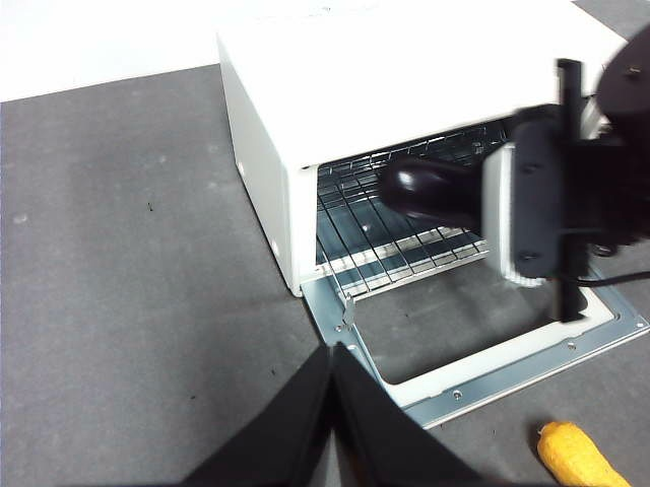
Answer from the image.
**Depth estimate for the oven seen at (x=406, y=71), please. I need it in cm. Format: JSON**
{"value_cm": 38.2}

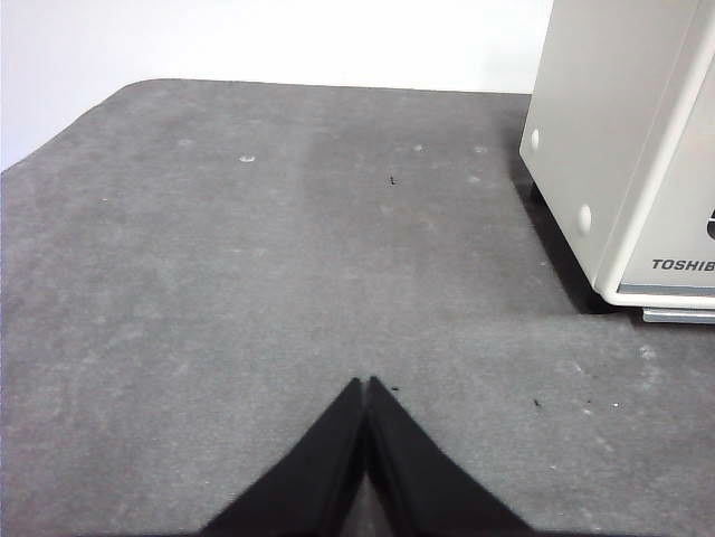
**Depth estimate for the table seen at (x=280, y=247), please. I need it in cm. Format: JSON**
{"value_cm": 37.0}

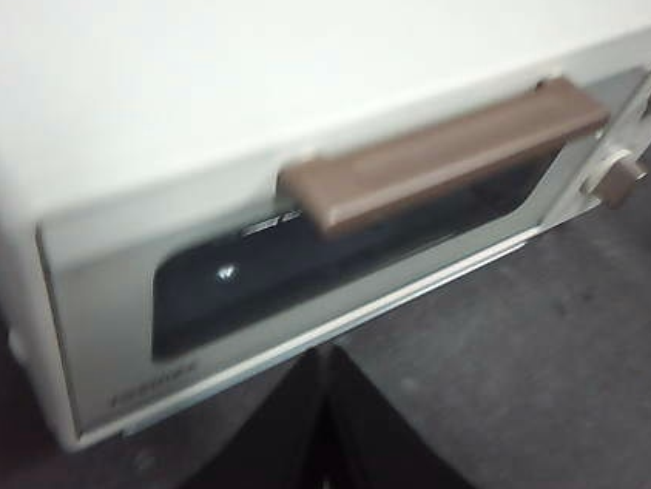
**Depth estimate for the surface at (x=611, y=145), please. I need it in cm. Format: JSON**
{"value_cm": 39.5}

